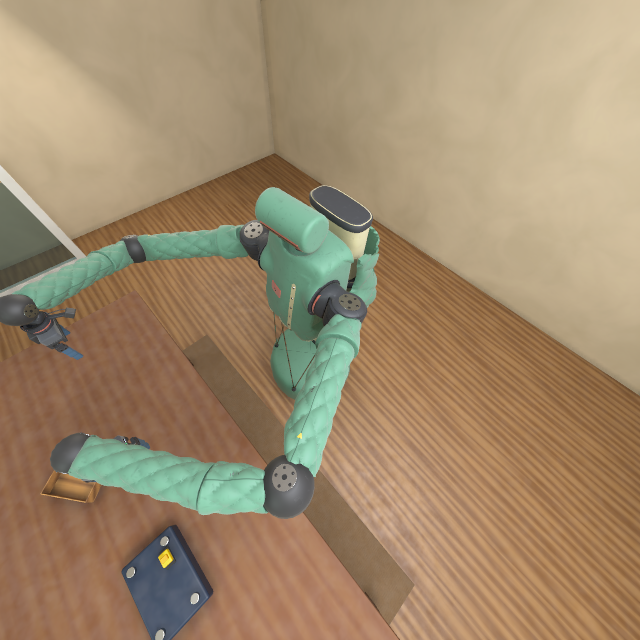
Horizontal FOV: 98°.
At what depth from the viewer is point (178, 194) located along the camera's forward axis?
289.2cm

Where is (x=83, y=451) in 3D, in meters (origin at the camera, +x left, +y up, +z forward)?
(0.519, -0.289, 0.606)

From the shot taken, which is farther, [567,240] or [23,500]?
[567,240]

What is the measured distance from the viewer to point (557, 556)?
1.451 meters

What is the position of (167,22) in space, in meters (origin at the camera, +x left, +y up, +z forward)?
(1.123, 2.191, 2.034)

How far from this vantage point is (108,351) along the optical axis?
1.157m

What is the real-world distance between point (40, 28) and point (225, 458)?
2731 mm

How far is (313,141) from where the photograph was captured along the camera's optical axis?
2809 millimetres

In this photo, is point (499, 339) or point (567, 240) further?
point (499, 339)

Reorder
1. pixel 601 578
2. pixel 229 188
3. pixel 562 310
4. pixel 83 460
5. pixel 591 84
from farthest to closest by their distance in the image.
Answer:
1. pixel 229 188
2. pixel 562 310
3. pixel 601 578
4. pixel 591 84
5. pixel 83 460

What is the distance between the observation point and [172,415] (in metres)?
1.034

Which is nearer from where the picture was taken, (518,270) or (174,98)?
(518,270)

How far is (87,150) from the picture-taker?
2180 mm

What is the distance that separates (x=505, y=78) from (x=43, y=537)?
2791 mm

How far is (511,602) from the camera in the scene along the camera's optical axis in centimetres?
135.1

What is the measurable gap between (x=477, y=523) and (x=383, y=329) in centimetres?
126.8

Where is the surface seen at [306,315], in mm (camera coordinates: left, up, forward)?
(51, 17, 1048)

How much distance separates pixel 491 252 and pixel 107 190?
128.81 inches

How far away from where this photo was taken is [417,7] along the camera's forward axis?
63.33 inches

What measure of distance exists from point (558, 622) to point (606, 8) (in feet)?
9.064

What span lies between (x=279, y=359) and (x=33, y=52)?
2443 mm

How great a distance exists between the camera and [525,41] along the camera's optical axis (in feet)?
4.526

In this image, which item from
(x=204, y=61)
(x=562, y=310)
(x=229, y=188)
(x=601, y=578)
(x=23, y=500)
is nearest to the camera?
(x=23, y=500)
